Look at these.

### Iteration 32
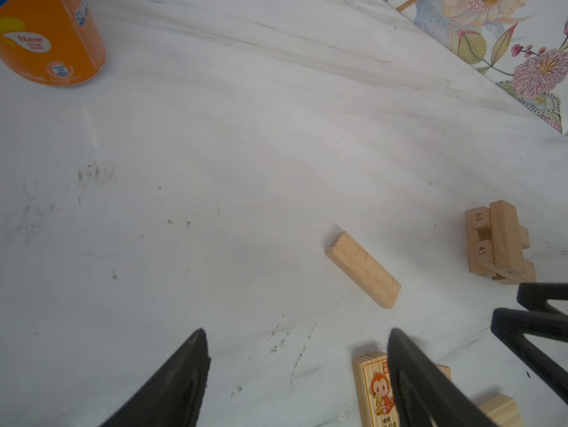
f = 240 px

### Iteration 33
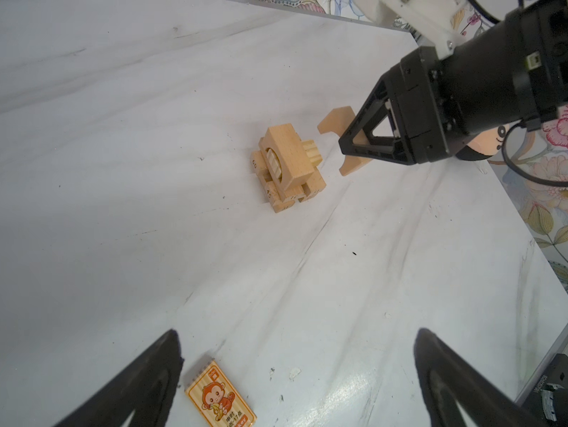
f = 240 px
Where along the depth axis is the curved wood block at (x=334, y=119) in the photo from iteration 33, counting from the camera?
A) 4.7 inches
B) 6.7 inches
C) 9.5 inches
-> C
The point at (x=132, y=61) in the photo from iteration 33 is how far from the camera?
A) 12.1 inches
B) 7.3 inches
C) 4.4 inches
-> A
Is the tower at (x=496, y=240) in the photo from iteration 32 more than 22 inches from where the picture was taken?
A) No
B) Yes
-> A
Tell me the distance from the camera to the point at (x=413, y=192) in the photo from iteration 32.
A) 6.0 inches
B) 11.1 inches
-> B
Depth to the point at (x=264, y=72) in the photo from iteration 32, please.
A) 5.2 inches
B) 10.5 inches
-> B
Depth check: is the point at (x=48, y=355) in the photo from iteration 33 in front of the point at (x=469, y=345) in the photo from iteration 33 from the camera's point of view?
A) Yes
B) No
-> A
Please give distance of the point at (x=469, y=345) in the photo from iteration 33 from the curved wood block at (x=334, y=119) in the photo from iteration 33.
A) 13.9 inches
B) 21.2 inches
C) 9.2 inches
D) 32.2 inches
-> A
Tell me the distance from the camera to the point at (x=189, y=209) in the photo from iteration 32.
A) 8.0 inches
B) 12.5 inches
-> A
